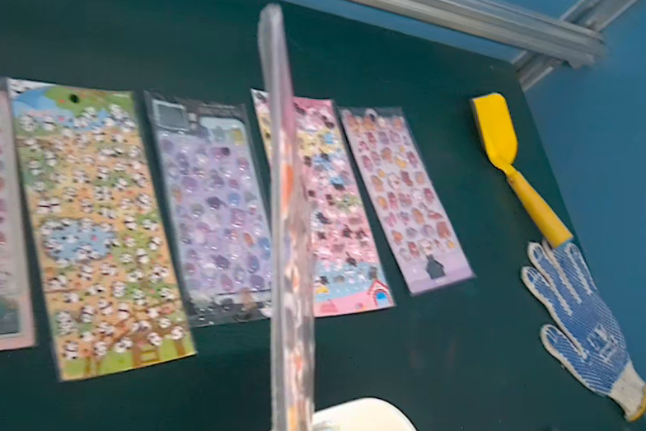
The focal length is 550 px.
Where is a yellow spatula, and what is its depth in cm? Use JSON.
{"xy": [491, 111], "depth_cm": 68.1}
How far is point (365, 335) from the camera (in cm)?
49.5
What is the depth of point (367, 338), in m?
0.496
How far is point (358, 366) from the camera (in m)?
0.481
